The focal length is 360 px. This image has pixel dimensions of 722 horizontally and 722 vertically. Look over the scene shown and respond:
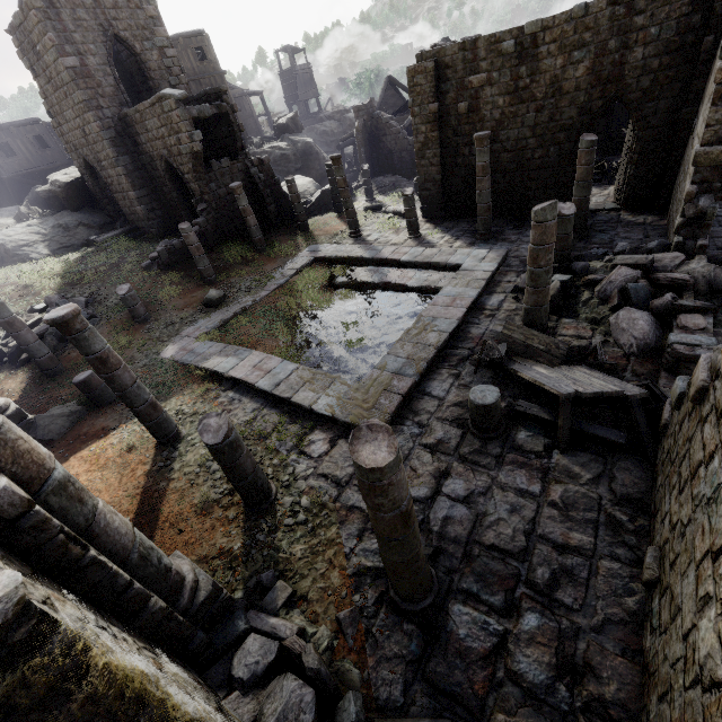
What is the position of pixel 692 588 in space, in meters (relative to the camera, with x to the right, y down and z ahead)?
(2.98, 2.04, 3.24)

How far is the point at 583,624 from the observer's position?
15.3ft

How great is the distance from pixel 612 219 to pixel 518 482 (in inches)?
516

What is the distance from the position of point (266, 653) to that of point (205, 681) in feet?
2.46

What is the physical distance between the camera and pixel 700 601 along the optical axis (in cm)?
301

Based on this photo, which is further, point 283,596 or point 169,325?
point 169,325

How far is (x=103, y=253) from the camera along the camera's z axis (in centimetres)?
1942

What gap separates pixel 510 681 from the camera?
438cm

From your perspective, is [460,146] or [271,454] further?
[460,146]

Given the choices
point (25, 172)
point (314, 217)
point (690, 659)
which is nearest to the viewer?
point (690, 659)

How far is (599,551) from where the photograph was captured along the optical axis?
5.30 m

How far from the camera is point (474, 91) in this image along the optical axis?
595 inches

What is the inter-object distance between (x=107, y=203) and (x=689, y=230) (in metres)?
29.3

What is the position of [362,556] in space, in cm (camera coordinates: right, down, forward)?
(3, 326, 600)

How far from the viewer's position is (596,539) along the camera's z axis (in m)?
5.43

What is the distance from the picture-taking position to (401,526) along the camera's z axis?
3.94 m

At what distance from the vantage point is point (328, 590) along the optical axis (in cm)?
567

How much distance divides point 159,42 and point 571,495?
90.8 feet

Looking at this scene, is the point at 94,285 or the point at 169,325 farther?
the point at 94,285

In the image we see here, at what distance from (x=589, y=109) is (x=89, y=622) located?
19.0 m

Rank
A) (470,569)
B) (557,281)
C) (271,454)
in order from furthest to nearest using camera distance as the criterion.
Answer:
(557,281)
(271,454)
(470,569)

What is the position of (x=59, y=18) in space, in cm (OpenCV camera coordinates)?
(-1369, -1553, 1638)

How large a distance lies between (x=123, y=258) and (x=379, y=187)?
17.6 metres
